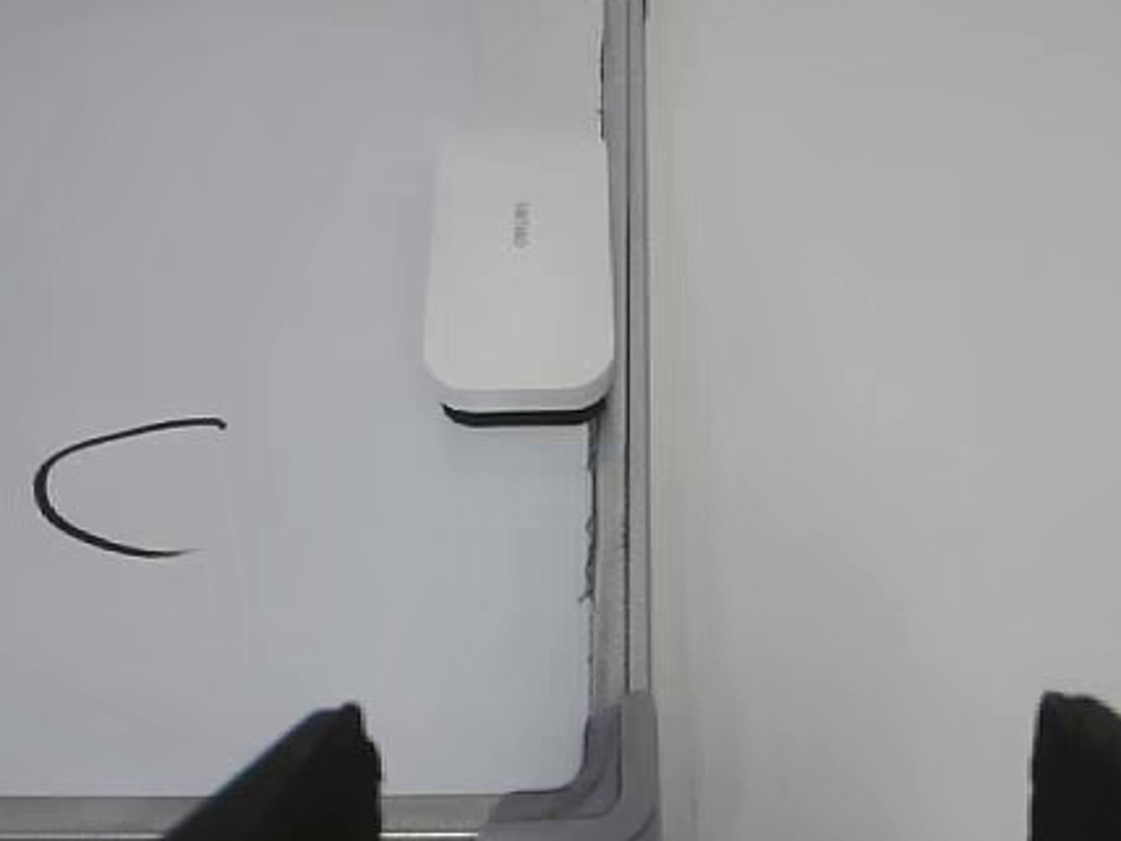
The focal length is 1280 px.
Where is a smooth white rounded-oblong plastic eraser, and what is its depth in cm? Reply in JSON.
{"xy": [518, 306], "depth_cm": 42.8}
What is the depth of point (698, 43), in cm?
57.1
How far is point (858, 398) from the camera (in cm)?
45.0
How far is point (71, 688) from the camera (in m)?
0.359
